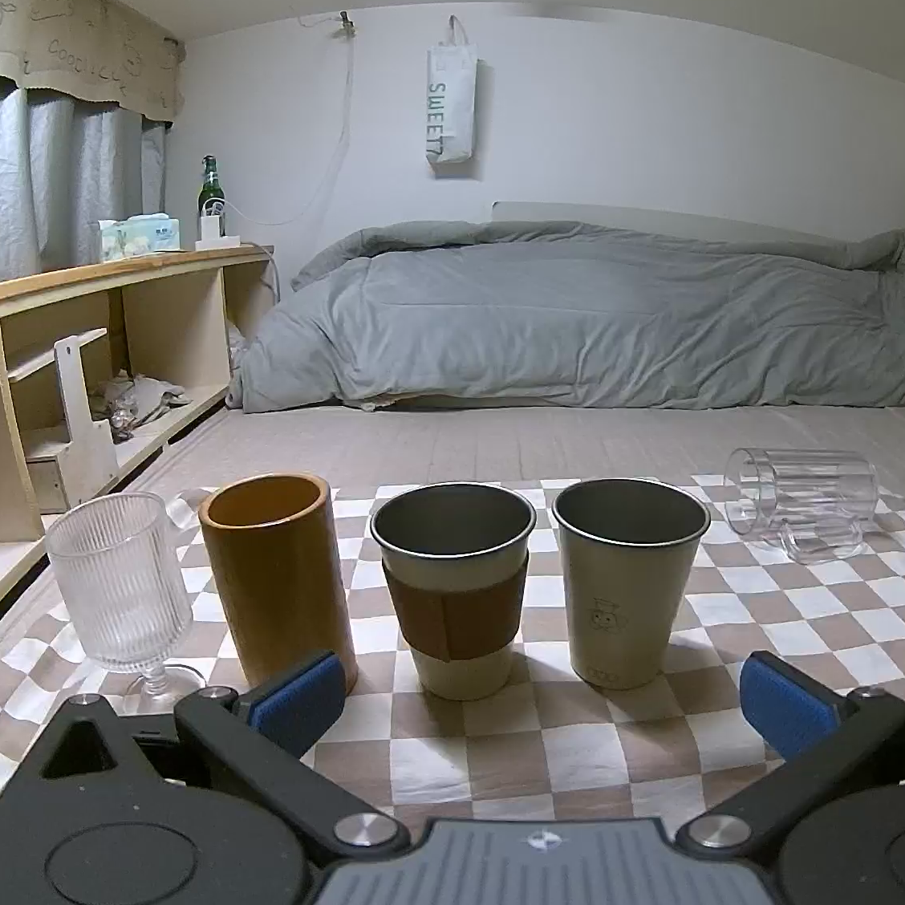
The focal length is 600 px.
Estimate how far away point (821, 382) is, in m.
1.204
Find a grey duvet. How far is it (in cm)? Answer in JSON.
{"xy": [586, 315], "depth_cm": 115.6}
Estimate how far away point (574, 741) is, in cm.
30.2
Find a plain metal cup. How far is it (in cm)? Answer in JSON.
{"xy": [635, 602], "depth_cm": 30.5}
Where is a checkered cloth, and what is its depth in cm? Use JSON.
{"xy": [550, 746], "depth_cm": 29.8}
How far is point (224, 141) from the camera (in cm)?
116.0
